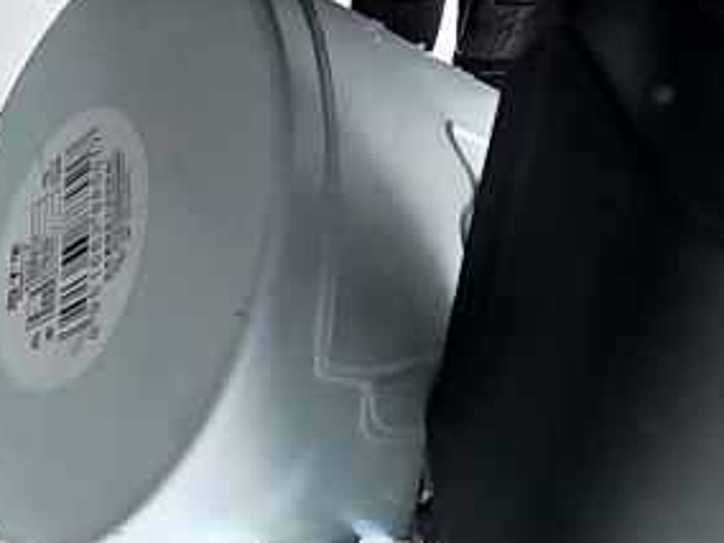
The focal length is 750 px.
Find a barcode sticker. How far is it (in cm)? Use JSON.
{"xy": [75, 230], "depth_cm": 8.5}
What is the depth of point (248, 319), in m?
0.063
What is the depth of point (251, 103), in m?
0.070
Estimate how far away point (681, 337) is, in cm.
4.8
